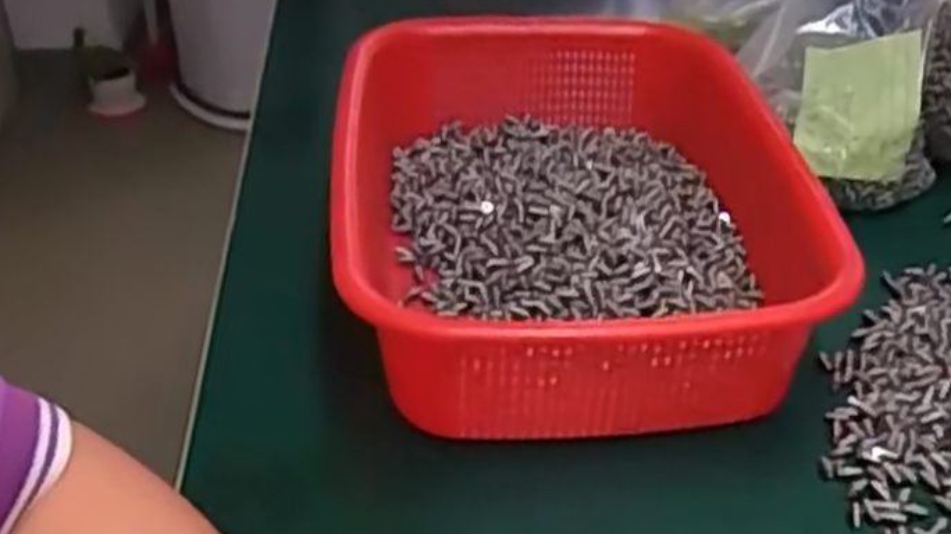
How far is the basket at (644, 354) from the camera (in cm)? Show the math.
Opposite edges: (330, 260), (865, 264)
True size ≈ 25.2 cm
Size in pixels = √((865 - 330)² + (264 - 260)²) = 535 px
Focal length ≈ 1080 px
Depth = focal length × true size / size in pixels = 1080 × 25.2 / 535 = 50.9 cm
